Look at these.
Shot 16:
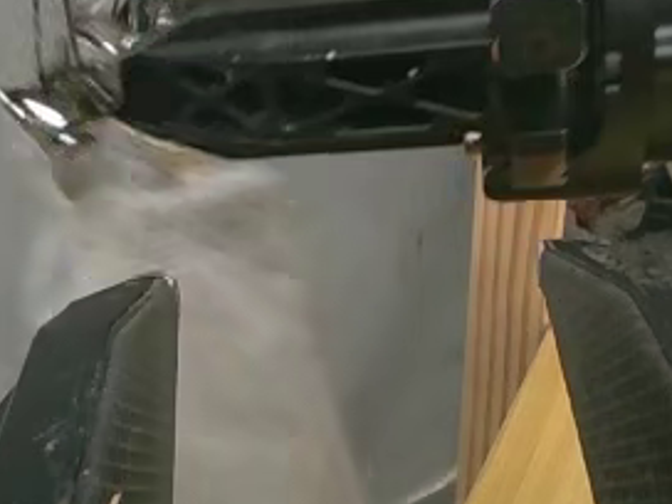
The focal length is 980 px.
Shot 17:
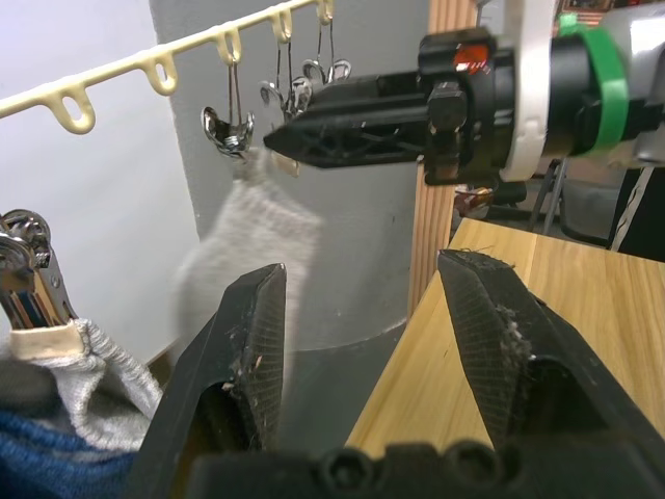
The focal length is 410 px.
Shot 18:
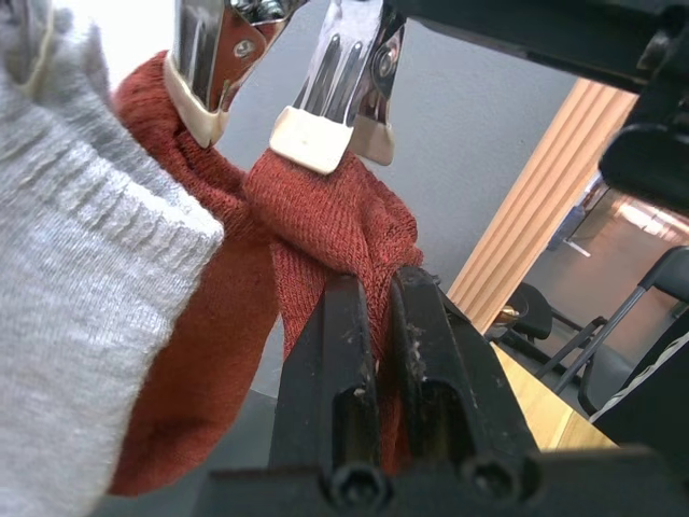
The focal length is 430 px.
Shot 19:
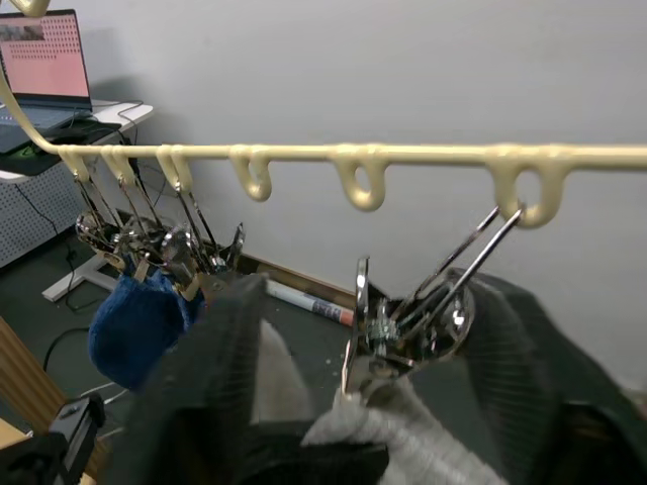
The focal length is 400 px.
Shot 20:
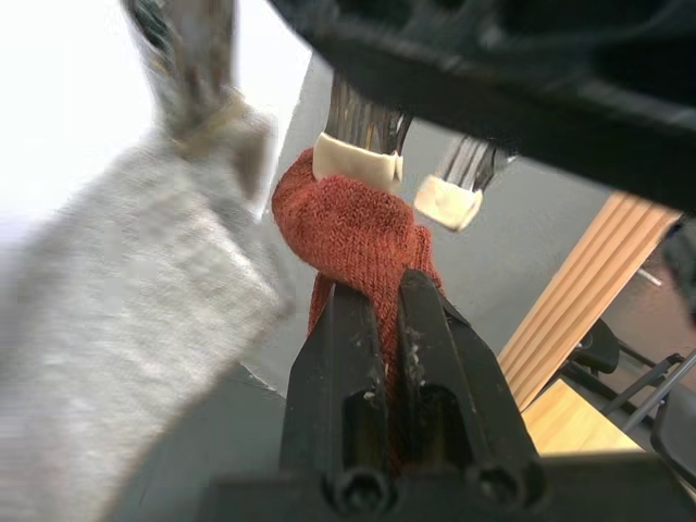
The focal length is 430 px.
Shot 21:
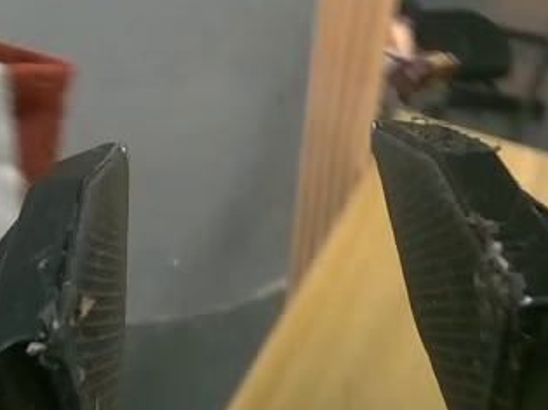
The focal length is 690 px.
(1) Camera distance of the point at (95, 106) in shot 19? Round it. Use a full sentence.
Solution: By my estimate, the point at (95, 106) in shot 19 is 104 centimeters from the camera.
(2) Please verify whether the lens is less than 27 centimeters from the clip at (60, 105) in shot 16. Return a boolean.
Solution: true
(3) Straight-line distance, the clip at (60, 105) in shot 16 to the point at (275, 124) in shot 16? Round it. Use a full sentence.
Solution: distance from the clip at (60, 105) in shot 16 to the point at (275, 124) in shot 16 is roughly 4 centimeters
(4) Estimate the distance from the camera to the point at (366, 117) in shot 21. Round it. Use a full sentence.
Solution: The camera is separated from the point at (366, 117) in shot 21 by 46 centimeters.
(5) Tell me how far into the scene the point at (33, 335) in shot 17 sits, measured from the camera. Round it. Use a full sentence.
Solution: The point at (33, 335) in shot 17 lies at roughly 12 centimeters from the camera.
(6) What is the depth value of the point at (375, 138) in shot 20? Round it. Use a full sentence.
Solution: From the lens, the point at (375, 138) in shot 20 is about 9 centimeters away.
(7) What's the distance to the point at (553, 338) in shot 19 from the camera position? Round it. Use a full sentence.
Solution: The point at (553, 338) in shot 19 sits 7 centimeters from the camera.
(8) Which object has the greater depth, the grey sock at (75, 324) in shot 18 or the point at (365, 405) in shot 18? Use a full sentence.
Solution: Between the grey sock at (75, 324) in shot 18 and the point at (365, 405) in shot 18, the more distant from the lens is the grey sock at (75, 324) in shot 18.
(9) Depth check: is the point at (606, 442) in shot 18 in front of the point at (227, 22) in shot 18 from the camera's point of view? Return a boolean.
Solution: false
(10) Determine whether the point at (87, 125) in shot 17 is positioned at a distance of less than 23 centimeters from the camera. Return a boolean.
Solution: true
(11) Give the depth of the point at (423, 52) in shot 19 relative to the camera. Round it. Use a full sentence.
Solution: The estimated depth of the point at (423, 52) in shot 19 from the camera is 70 centimeters.
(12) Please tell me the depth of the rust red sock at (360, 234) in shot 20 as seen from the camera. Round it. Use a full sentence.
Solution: The scene depth at the rust red sock at (360, 234) in shot 20 is 8 centimeters.
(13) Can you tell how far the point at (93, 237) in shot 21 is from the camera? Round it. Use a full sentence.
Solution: Looking through the camera, the point at (93, 237) in shot 21 is about 8 centimeters away.
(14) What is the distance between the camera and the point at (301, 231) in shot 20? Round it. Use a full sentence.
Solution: The point at (301, 231) in shot 20 sits 9 centimeters from the camera.
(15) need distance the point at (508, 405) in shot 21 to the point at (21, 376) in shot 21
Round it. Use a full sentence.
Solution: The 3D distance between the point at (508, 405) in shot 21 and the point at (21, 376) in shot 21 comes to 5 centimeters.
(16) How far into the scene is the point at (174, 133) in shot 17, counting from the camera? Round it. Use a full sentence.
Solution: The estimated depth of the point at (174, 133) in shot 17 from the camera is 92 centimeters.
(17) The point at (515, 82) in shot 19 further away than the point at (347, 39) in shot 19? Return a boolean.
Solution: false
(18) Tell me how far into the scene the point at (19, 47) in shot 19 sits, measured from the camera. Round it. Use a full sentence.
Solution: The point at (19, 47) in shot 19 sits 108 centimeters from the camera.
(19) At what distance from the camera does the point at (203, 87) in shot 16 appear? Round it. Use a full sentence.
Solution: The photo places the point at (203, 87) in shot 16 at a depth of 16 centimeters.
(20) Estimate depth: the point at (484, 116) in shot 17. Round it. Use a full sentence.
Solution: Measured from the camera, the point at (484, 116) in shot 17 is 16 centimeters away.
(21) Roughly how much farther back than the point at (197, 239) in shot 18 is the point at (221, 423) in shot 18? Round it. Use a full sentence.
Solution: Behind the point at (197, 239) in shot 18, at a greater camera distance, sits the point at (221, 423) in shot 18, by 8 centimeters.
